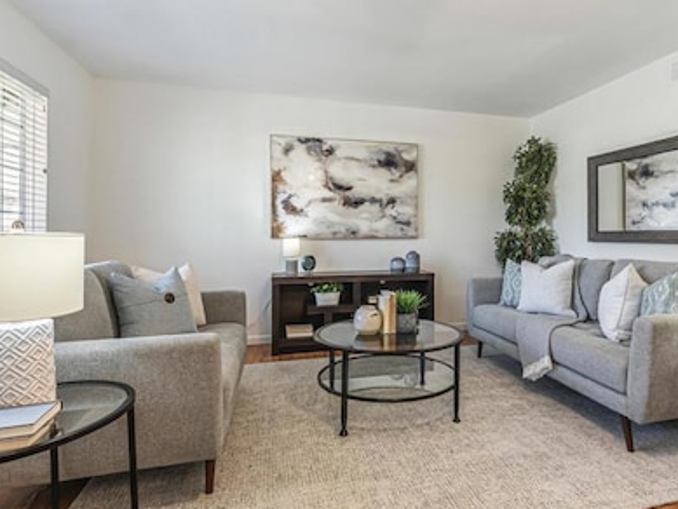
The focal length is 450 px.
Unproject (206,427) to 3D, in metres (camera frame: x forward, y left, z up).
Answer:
(1.85, 0.48, -0.66)

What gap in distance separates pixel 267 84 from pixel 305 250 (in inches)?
61.4

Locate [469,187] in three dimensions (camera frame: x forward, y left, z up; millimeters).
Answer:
(4773, -1455, 739)

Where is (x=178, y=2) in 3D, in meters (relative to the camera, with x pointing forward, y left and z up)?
(2.69, 0.89, 1.45)

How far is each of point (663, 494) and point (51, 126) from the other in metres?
4.18

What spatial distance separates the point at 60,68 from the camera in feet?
11.6

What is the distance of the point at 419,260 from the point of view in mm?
4481

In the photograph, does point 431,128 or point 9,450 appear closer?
point 9,450

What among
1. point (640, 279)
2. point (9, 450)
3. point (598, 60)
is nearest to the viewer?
point (9, 450)

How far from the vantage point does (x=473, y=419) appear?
2515 mm

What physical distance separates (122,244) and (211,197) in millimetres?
838

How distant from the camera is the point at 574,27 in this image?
8.70ft

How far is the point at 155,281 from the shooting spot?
266 cm

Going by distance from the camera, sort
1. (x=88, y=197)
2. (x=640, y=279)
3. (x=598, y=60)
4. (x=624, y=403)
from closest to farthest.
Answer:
(x=624, y=403) → (x=640, y=279) → (x=598, y=60) → (x=88, y=197)

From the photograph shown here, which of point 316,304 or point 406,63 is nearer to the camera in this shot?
point 406,63

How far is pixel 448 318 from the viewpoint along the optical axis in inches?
188

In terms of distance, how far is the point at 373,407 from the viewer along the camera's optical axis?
108 inches

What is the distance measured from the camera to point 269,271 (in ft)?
14.6

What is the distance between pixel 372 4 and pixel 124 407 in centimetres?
232

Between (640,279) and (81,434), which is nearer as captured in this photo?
(81,434)

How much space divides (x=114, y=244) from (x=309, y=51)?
241cm

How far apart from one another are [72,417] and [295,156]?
3.32m

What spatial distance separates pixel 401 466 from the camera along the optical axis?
207cm
